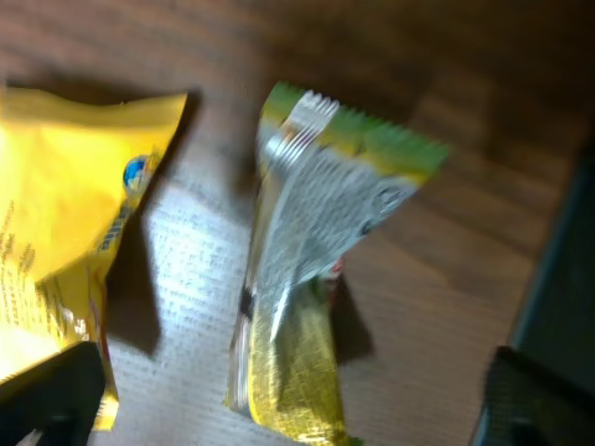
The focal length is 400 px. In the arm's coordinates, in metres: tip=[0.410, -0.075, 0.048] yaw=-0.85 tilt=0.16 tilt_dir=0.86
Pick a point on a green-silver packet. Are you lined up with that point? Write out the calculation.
Green-silver packet: pixel (308, 259)
Going straight down, the gripper lands at: (291, 314)
Offset right in the picture ~ 0.004 m
Offset up in the picture ~ 0.019 m
Picture right, in the arm's axes = (cos(yaw), sin(yaw)) = (cos(-0.85), sin(-0.85)) = (0.660, -0.751)
Picture up, in the arm's axes = (-sin(yaw), cos(yaw)) = (0.751, 0.660)
Move = offset right * picture right + offset up * picture up = 0.004 * (0.660, -0.751) + 0.019 * (0.751, 0.660) = (0.017, 0.010) m
New position = tip + move = (0.410, -0.075) + (0.017, 0.010) = (0.427, -0.065) m
Length of the move = sqrt(0.017**2 + 0.010**2) = 0.01972 m
Lined up (within 0.02 m)? 0.01972 < 0.02, so yes
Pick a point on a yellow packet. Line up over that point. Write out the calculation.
Yellow packet: pixel (48, 236)
Going straight down, the gripper lands at: (291, 314)
Offset right in the picture ~ -0.068 m
Offset up in the picture ~ 0.024 m
Picture right, in the arm's axes = (cos(yaw), sin(yaw)) = (cos(-0.85), sin(-0.85)) = (0.660, -0.751)
Picture up, in the arm's axes = (-sin(yaw), cos(yaw)) = (0.751, 0.660)
Move = offset right * picture right + offset up * picture up = -0.068 * (0.660, -0.751) + 0.024 * (0.751, 0.660) = (-0.027, 0.067) m
New position = tip + move = (0.410, -0.075) + (-0.027, 0.067) = (0.383, -0.008) m
Length of the move = sqrt((-0.027)**2 + 0.067**2) = 0.072 m
Already lined up (within 0.02 m)? 0.072 >= 0.02, so no
